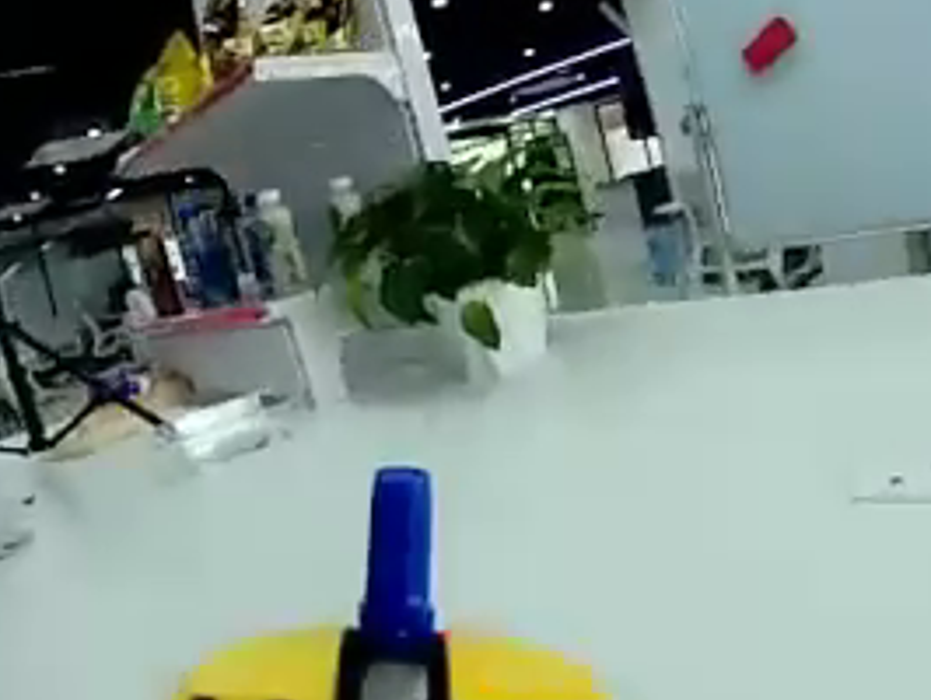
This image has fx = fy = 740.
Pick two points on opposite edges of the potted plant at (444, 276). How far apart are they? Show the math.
Actual span ~ 33.9 cm
Edge pixels: (354, 310), (585, 226)
Span in the image = sqrt((585 - 354)**2 + (310 - 226)**2) = 246 px
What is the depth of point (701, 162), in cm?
129.1
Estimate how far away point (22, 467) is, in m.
1.132
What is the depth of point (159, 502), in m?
0.780
